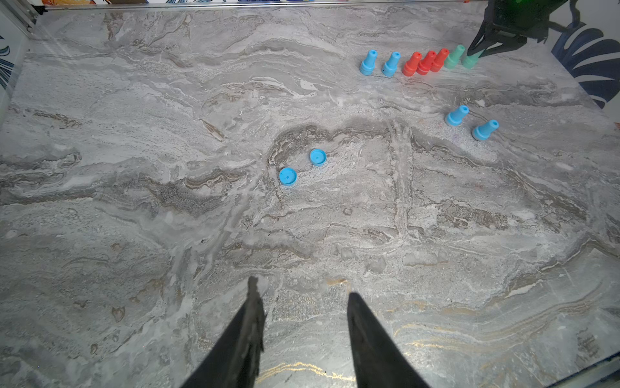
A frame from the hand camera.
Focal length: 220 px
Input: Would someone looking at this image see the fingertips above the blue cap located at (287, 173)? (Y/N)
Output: N.
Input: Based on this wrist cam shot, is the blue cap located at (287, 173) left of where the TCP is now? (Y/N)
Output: Y.
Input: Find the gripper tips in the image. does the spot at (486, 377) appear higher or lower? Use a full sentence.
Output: The spot at (486, 377) is lower in the image.
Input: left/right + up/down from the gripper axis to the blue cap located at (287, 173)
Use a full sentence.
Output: To center the blue cap located at (287, 173) on the tool axis, the gripper moves 27 mm to the left and 48 mm down.
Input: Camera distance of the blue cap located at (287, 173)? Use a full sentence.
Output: The camera sees the blue cap located at (287, 173) at a depth of 329 mm.
